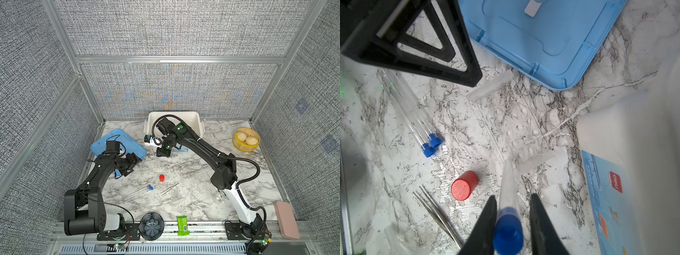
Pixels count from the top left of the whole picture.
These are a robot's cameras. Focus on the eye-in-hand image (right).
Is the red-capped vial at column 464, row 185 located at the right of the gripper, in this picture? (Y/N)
N
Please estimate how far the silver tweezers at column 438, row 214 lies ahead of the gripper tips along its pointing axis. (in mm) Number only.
86
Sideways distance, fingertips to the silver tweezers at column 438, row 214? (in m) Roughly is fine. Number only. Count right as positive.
-0.12
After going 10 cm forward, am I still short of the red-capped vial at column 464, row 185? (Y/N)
N
